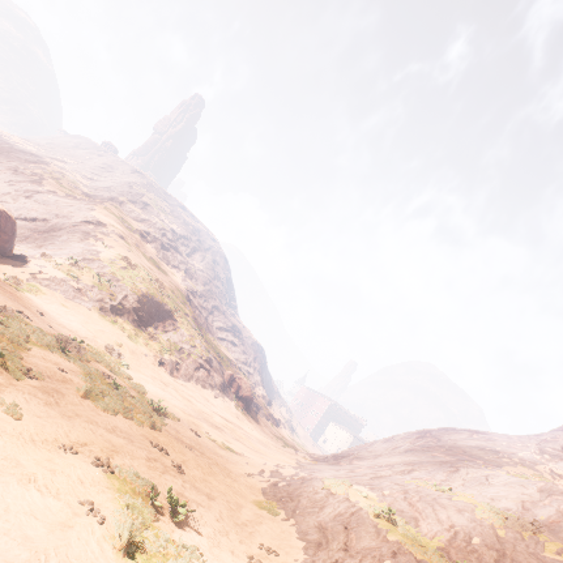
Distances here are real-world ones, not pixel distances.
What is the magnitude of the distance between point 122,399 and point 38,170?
53623 millimetres

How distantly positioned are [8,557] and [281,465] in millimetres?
20659

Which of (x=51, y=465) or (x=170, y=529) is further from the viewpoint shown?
(x=170, y=529)

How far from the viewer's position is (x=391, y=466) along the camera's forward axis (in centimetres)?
2499

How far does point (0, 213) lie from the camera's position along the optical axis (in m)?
26.2

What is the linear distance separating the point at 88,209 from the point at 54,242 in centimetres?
1243

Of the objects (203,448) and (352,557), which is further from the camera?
(203,448)

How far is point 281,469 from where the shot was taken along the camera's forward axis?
2068cm

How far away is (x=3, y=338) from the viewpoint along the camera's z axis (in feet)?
43.0

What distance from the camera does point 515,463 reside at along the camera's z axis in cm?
2811

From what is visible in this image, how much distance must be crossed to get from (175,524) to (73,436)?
3291mm

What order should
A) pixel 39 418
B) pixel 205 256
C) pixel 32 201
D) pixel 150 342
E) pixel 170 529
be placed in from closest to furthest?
pixel 170 529 < pixel 39 418 < pixel 150 342 < pixel 32 201 < pixel 205 256

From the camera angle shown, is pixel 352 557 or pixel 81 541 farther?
pixel 352 557

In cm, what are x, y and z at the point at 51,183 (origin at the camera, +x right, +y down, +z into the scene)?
(-3098, -1295, 5483)

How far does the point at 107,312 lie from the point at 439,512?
2516cm

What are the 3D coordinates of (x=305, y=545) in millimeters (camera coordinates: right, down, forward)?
(687, 8039, 12164)

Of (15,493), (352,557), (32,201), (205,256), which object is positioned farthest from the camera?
(205,256)

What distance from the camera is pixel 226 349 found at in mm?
62428

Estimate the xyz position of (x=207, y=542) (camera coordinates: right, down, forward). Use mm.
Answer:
(-1763, 6158, 9229)

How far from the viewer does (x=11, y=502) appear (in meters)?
5.84

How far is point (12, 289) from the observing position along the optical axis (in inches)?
875

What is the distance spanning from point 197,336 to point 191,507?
3262 cm

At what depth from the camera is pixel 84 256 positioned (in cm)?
3643
